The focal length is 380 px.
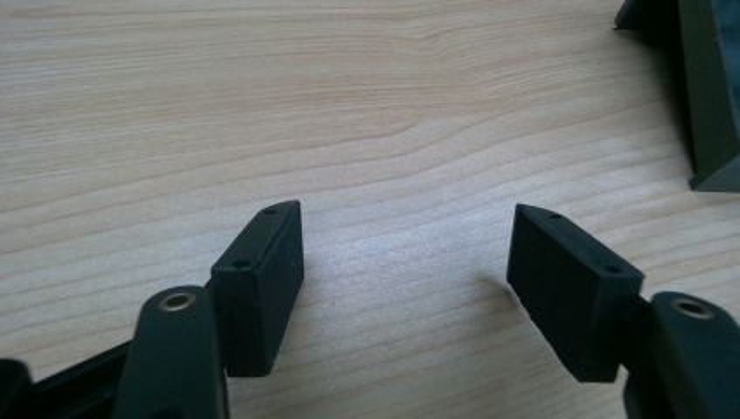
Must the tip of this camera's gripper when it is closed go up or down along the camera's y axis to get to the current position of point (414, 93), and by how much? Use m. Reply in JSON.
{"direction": "up", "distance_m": 0.052}

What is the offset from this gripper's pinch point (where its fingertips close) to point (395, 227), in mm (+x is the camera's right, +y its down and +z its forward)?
(-2, -1, 5)

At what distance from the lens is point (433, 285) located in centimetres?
10.9

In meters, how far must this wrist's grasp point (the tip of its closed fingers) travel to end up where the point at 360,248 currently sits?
0.01

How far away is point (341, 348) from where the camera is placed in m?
0.10

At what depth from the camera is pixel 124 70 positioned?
146mm

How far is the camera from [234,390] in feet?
0.30

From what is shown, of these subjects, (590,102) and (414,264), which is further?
(590,102)

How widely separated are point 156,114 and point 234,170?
0.131 ft

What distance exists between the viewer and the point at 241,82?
0.477 ft

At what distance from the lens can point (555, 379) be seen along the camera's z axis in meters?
0.10

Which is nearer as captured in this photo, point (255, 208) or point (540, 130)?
point (255, 208)

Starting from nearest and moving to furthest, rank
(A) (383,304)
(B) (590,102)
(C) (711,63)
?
1. (A) (383,304)
2. (C) (711,63)
3. (B) (590,102)

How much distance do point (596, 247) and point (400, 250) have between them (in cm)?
5.4

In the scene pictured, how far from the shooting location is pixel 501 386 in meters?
0.10

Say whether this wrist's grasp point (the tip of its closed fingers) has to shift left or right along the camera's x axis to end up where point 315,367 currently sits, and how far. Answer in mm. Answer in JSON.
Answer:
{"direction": "left", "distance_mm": 24}

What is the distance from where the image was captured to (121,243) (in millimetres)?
110

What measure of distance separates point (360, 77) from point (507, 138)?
0.06 meters

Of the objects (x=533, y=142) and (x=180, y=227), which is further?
(x=533, y=142)

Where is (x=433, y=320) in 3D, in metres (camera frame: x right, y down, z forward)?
(0.018, 0.031, 0.104)

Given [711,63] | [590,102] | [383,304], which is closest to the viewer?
[383,304]

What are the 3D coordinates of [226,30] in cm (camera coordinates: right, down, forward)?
(-6.1, -7.6, 16.1)

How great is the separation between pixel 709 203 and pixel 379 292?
0.12 metres

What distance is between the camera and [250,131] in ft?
0.44

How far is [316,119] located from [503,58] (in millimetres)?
86

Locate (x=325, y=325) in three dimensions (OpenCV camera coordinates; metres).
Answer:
(-0.011, 0.031, 0.101)

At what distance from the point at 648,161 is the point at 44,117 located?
216 mm
